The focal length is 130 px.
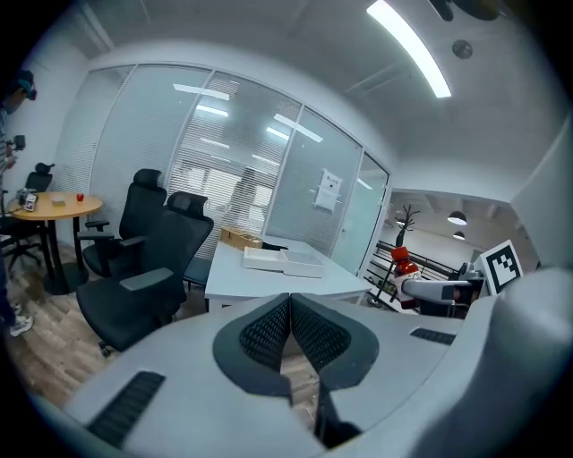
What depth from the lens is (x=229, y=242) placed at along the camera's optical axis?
2.895 feet

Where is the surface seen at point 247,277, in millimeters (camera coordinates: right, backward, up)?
(-185, -582, -225)

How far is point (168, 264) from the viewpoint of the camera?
2.166 feet

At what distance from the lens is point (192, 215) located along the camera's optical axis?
2.630 feet

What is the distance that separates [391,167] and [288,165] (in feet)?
7.10

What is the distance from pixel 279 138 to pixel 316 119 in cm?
58.6

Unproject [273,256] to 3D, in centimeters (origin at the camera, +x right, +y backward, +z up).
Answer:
(-9.5, -85.9, -18.0)

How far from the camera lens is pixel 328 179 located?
161.3 cm

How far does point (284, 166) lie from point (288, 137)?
0.34 m

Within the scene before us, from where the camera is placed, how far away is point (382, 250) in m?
2.28

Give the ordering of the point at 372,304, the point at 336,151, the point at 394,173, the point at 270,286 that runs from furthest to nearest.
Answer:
the point at 394,173, the point at 372,304, the point at 336,151, the point at 270,286

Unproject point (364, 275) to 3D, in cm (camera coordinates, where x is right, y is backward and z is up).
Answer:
(151.7, -239.5, -92.5)

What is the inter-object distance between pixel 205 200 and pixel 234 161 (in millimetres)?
565

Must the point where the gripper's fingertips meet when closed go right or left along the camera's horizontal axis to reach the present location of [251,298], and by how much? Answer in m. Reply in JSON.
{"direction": "left", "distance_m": 0.147}

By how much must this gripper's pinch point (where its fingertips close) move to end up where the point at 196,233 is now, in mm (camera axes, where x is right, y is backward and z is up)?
(-594, -658, 19)

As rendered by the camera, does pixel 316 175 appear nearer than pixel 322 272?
No

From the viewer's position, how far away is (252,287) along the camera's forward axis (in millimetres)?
521

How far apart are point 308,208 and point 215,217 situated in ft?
3.41

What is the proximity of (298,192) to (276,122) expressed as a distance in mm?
807

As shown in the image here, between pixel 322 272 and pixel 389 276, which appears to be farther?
pixel 389 276

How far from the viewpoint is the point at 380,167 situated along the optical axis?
2040 mm

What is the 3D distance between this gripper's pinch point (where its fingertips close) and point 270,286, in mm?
509

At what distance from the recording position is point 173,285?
61.8cm

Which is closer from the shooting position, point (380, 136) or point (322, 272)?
point (322, 272)

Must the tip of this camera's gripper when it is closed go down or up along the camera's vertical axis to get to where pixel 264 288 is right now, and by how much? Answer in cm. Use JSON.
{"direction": "down", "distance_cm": 20.2}

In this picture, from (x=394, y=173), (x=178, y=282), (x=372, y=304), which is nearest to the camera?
(x=178, y=282)

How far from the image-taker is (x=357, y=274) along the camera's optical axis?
2384 mm
